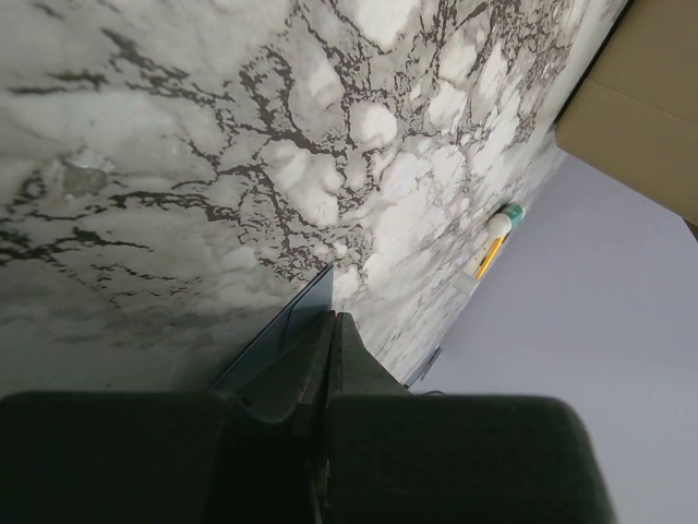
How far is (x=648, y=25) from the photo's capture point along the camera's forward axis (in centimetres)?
29.9

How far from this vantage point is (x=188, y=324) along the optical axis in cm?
8.4

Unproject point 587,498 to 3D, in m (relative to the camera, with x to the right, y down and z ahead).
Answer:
(0.016, 0.016, 0.029)

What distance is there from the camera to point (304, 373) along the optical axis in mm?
90

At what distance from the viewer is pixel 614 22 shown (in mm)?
314

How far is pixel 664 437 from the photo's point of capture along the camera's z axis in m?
0.795

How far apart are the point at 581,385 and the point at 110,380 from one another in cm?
94.4

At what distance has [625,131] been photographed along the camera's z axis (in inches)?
12.64

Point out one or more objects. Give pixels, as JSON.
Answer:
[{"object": "yellow pencil", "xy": [489, 258]}]

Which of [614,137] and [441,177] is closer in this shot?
[441,177]

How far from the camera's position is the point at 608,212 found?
0.791m

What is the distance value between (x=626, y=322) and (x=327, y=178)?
2.911 feet

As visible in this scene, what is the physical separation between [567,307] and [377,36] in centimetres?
87.6

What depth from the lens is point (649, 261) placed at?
776mm

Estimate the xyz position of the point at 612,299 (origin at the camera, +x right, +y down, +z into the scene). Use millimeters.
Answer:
(494, 62, 807)

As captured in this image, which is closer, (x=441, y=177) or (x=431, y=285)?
(x=441, y=177)

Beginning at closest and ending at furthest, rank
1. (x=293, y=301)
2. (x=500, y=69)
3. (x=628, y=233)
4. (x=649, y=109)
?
(x=293, y=301)
(x=500, y=69)
(x=649, y=109)
(x=628, y=233)

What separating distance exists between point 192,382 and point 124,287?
42mm
